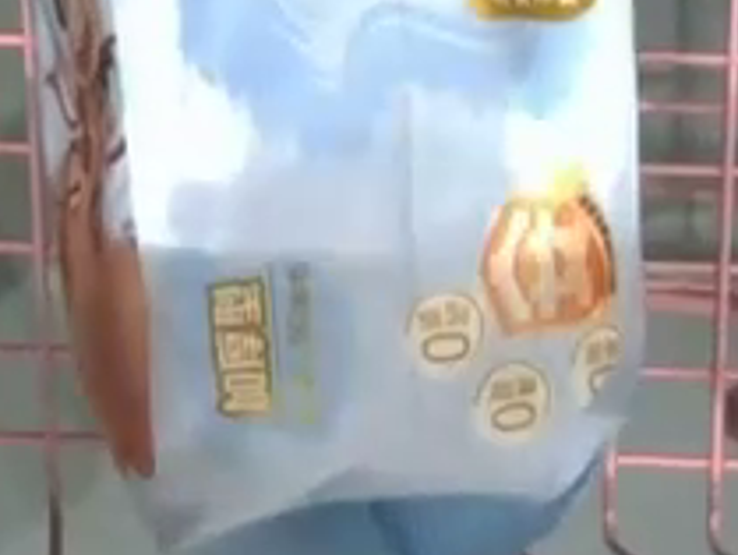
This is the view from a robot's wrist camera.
Question: Distance of point x=227, y=312 relative to point x=153, y=256, in meters?
Answer: about 0.012 metres

Question: Camera distance of point x=146, y=213, in meters?
Answer: about 0.146 metres

Question: does point x=340, y=341 sit further than 0.082 metres away from the lens
Write 1 for yes and 0 for no.
Answer: 1

